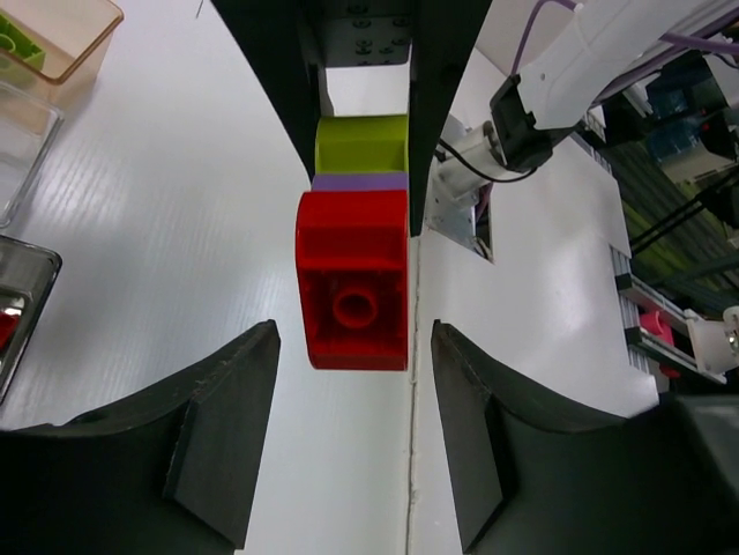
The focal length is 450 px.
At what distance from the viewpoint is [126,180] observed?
0.326 m

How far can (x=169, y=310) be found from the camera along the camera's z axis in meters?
0.319

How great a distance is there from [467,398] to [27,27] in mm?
394

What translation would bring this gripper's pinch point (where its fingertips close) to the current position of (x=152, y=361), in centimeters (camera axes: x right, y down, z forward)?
(-14.2, 3.7, 15.3)

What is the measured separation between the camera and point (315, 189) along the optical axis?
0.149 m

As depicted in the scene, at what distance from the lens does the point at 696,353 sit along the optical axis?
0.957m

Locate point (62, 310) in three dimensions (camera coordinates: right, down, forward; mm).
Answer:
(-193, 20, 277)

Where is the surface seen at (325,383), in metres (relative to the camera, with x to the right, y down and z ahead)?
(-0.041, 0.089, 0.382)

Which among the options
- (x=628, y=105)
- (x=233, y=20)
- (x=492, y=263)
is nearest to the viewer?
(x=233, y=20)

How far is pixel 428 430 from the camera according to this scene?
1.428 ft

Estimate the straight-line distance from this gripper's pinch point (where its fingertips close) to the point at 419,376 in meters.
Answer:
0.316

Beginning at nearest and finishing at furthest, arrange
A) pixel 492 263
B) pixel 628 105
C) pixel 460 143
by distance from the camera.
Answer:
pixel 460 143, pixel 492 263, pixel 628 105

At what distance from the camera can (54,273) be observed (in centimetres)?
22.6

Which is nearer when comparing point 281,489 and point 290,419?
point 281,489

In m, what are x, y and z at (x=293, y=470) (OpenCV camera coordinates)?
(-0.061, 0.145, 0.342)

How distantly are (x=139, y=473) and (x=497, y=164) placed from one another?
0.513m

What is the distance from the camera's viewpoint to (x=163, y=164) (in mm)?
348

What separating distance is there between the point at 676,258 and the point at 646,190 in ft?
2.130

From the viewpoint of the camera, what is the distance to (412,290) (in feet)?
1.587

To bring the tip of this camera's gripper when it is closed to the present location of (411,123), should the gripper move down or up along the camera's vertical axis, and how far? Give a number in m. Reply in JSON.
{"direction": "up", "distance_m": 0.077}

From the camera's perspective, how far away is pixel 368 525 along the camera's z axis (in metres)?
0.368

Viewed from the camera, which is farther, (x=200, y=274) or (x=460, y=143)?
(x=460, y=143)

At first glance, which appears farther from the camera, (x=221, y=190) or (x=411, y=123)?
(x=221, y=190)

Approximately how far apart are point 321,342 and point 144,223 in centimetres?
24.3

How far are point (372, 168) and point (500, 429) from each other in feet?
0.355

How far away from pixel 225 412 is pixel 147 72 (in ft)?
1.191

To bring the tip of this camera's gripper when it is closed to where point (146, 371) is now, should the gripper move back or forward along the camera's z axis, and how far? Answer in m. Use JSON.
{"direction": "forward", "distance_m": 0.148}
